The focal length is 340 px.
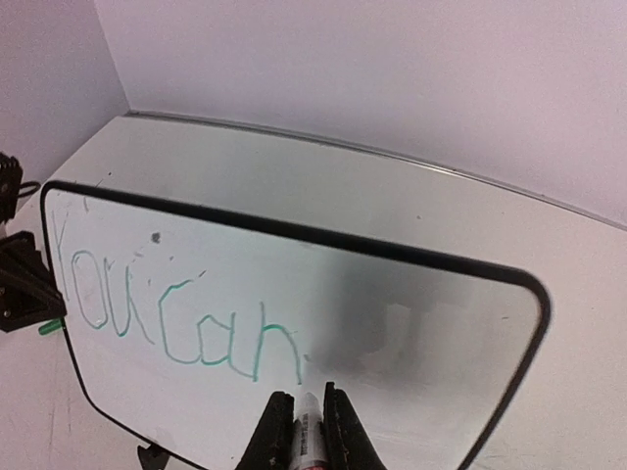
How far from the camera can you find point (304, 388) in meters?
0.154

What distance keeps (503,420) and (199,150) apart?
0.536 meters

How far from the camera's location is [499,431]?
9.18 inches

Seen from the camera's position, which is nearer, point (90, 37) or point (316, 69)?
point (316, 69)

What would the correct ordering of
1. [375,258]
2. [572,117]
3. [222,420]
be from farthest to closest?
[572,117], [222,420], [375,258]

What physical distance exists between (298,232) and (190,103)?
0.575 m

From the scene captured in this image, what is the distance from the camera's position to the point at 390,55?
39.4 centimetres

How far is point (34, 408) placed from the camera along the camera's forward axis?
252mm

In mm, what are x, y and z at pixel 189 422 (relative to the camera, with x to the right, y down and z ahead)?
(-78, 125, 194)

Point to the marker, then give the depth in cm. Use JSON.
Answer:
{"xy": [305, 422], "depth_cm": 7.8}

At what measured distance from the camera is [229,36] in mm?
460

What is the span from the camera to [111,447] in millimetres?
237

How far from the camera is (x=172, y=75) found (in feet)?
1.839

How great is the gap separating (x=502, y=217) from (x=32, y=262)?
1.672 ft

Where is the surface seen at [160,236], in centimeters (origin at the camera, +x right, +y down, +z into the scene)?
(-7.2, 0.0, 15.5)

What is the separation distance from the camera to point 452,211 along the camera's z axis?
0.399m

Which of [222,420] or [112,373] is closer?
[222,420]

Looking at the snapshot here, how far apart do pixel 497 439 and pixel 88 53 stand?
2.858ft
